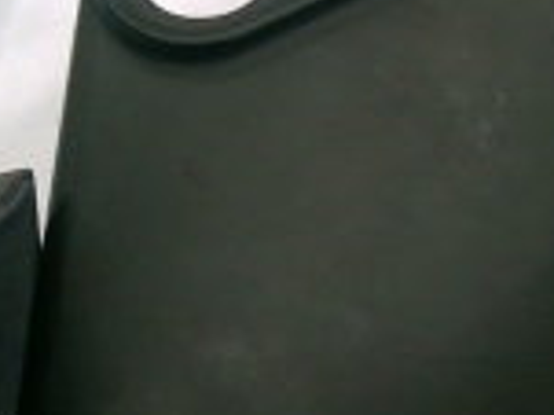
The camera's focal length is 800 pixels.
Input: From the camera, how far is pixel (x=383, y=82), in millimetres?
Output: 90 mm
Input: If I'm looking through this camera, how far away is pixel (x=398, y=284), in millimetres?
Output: 81 mm
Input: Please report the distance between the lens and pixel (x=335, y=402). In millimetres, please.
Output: 77 mm
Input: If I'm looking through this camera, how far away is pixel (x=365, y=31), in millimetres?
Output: 93 mm
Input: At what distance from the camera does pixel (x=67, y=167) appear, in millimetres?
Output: 87 mm
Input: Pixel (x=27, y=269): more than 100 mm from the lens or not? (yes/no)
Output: No
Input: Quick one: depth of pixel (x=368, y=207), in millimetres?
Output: 84 mm
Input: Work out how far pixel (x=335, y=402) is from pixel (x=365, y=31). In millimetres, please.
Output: 43 mm
